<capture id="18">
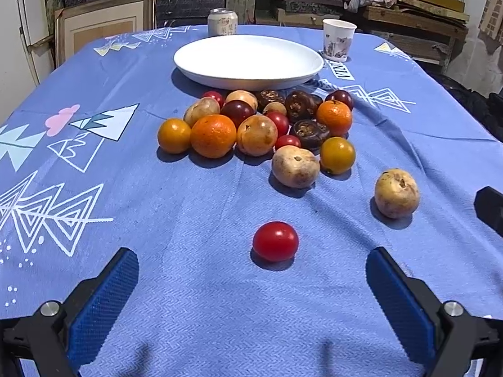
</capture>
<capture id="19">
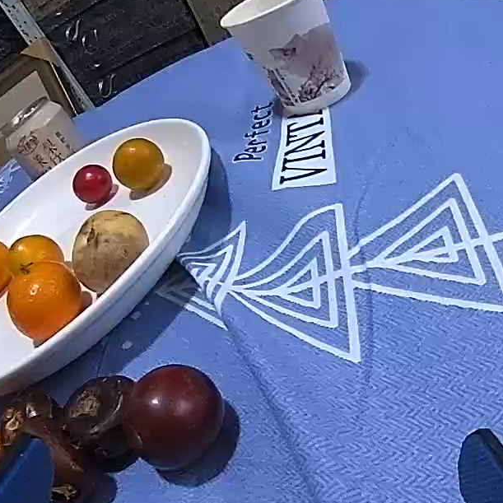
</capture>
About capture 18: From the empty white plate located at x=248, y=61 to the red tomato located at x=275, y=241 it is 15 inches.
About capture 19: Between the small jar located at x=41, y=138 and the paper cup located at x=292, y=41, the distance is 9 inches.
